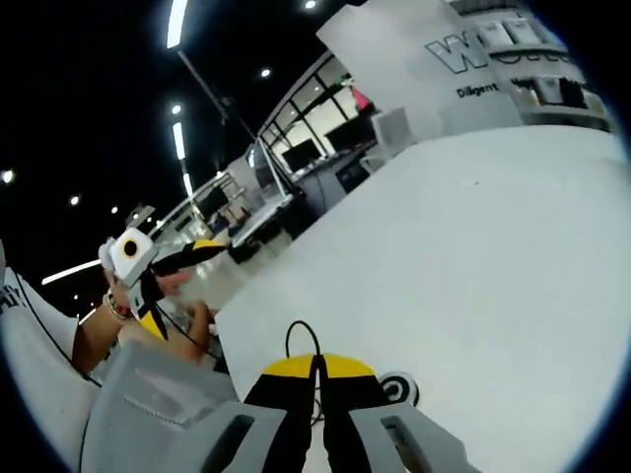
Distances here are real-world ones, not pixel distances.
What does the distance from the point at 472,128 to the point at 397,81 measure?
4.266 feet

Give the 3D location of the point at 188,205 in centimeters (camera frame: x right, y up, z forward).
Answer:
(-301.9, 105.7, 411.1)

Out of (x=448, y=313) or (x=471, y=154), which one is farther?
(x=471, y=154)

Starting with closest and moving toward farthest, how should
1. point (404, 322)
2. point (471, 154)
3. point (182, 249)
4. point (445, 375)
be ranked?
point (445, 375), point (404, 322), point (182, 249), point (471, 154)

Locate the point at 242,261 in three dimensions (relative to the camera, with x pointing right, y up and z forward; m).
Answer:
(-1.391, -0.200, 3.630)

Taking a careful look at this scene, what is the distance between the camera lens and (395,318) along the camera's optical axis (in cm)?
22.8

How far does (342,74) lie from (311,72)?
1.748 ft

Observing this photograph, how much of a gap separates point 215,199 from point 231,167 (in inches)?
61.76

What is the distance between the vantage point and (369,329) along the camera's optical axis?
0.238 m

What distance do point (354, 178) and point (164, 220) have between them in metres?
4.433

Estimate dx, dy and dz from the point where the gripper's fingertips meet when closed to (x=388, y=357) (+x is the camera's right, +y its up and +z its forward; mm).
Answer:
(71, -51, 66)

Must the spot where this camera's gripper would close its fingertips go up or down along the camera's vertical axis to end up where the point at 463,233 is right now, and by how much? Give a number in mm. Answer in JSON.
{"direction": "up", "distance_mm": 89}

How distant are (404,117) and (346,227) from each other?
1.491 metres

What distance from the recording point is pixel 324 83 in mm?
2560

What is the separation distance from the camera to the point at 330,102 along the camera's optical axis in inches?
110.68

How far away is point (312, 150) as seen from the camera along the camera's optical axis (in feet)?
8.488

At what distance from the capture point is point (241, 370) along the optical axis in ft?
0.951

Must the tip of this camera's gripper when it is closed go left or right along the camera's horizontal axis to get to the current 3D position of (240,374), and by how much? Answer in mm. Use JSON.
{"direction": "left", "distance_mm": 132}

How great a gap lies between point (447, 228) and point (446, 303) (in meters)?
0.154

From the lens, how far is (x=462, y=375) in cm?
12.7

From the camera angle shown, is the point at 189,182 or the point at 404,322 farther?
the point at 189,182

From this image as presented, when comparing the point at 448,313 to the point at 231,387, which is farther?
the point at 231,387

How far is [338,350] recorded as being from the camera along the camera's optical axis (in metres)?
0.236

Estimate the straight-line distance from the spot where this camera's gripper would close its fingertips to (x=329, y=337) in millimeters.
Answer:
147

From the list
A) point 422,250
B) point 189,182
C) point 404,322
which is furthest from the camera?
point 189,182

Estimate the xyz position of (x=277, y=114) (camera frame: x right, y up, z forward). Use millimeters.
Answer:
(-837, 2802, 3574)

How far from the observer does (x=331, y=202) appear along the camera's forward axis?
2.176 meters
